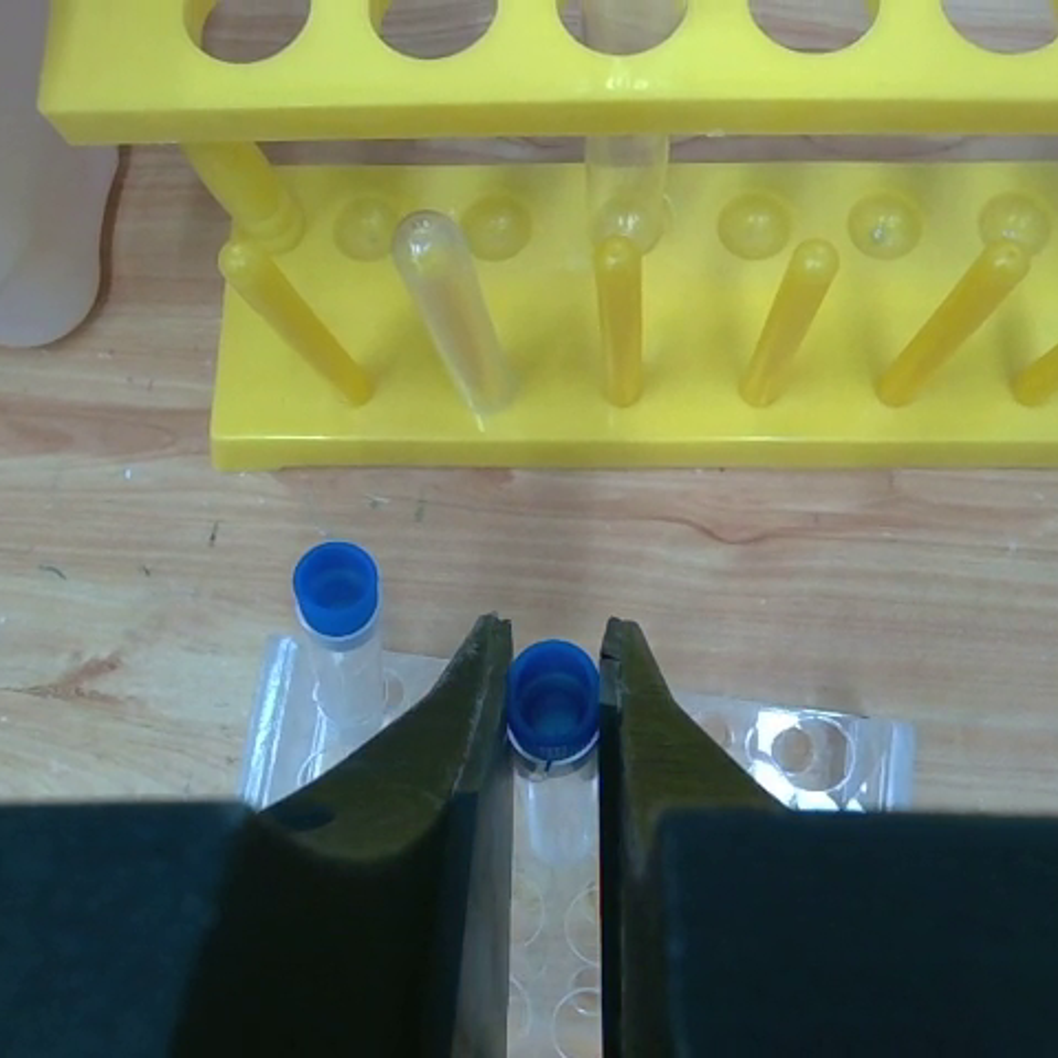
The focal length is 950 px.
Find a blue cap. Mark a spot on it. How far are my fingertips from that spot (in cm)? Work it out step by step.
Where the fingertips would meet: pixel (566, 648), depth ≈ 14.9 cm
Blue cap: pixel (552, 673), depth ≈ 12.4 cm
Ahead = object depth - fingertip depth = 12.4 - 14.9 = -2.5 cm
Right of the fingertips ≈ -0.1 cm
Down from the fingertips ≈ 0.0 cm
Total distance = √(ahead² + right² + down²) = √((-2.5)² + (-0.1)² + 0.0²) = 2.5 cm
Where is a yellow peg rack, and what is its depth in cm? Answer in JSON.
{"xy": [869, 314], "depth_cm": 22.7}
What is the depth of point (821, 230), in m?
0.231
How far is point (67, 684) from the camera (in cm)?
22.8
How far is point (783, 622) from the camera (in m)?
0.226
